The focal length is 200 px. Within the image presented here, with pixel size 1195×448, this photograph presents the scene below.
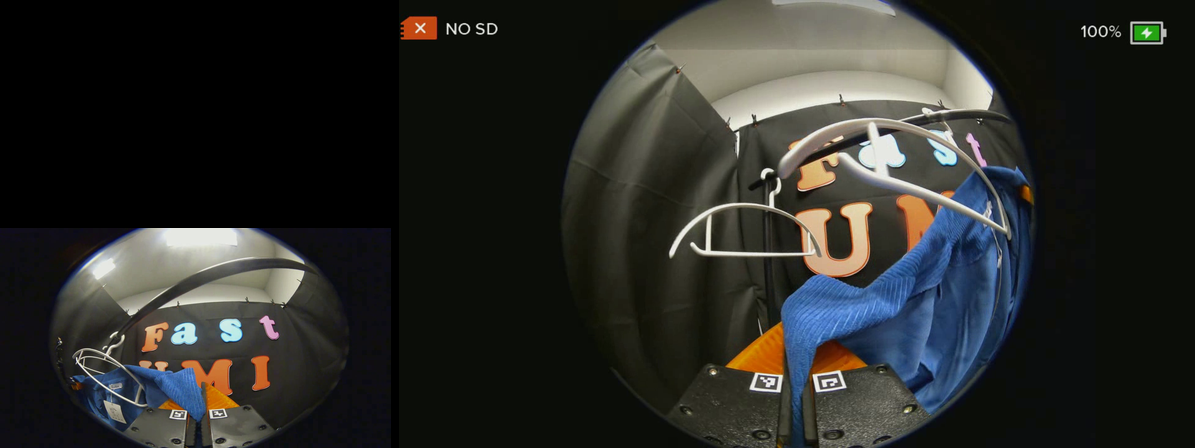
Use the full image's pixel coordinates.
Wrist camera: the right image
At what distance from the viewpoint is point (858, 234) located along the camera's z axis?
0.80 m

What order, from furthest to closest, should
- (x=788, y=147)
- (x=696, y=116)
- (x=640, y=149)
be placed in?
(x=788, y=147) > (x=696, y=116) > (x=640, y=149)

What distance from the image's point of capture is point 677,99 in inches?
19.56

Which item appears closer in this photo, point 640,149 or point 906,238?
point 640,149

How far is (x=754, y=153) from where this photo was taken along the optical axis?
3.043ft

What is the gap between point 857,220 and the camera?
80.9 centimetres

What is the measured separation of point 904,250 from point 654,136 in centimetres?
106.4

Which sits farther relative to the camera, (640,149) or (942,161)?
(942,161)

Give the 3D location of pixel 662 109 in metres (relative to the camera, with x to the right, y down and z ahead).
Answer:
(-0.455, -0.445, 0.434)

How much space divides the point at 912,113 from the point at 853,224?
861 millimetres

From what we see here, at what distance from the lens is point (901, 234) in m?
0.78

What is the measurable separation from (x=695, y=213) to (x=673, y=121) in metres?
0.40

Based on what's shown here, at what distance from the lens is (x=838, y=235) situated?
0.82 m

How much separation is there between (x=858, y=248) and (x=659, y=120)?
0.93 metres

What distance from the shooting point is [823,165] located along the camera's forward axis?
86.5 cm

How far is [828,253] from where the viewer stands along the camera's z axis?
82.0 centimetres

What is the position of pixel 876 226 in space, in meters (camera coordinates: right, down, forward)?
(0.340, -0.004, 0.802)

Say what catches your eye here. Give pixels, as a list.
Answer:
- blue garment (927,293)
- dark rail (959,114)
